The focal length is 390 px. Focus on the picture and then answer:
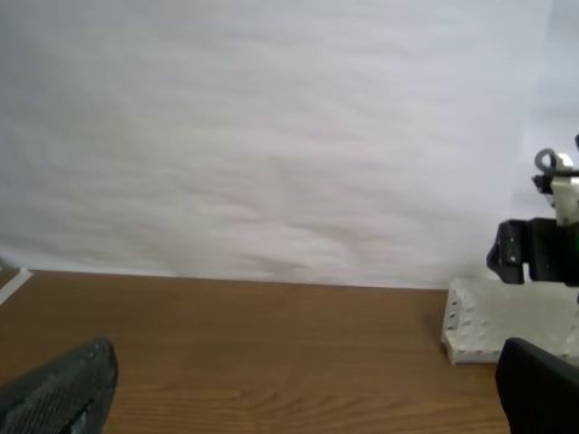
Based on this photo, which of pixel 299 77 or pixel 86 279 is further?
pixel 86 279

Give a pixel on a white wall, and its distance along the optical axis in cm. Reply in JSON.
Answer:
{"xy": [252, 133], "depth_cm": 60.4}

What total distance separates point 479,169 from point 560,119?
13.2 centimetres

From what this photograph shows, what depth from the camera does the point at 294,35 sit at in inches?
21.79

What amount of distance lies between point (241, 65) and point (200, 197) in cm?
21.6

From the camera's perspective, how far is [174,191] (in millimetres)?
646

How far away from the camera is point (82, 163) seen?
0.643m

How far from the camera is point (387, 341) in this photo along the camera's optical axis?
1.733 ft

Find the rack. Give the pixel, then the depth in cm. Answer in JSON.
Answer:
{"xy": [516, 326], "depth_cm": 46.7}

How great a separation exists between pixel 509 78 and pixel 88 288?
2.411 feet

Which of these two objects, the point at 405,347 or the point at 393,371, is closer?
the point at 393,371

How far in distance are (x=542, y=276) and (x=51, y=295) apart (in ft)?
2.244

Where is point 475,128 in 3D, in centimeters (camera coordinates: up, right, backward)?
(13.4, 28.1, -57.5)

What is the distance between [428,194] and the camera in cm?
61.4

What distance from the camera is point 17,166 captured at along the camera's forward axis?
0.654 meters

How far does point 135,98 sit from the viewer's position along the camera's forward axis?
601 mm

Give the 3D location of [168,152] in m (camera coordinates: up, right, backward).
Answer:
(0.102, -0.190, -0.624)

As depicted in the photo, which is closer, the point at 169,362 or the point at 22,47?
the point at 169,362

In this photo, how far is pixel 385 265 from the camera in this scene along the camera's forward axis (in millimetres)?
662
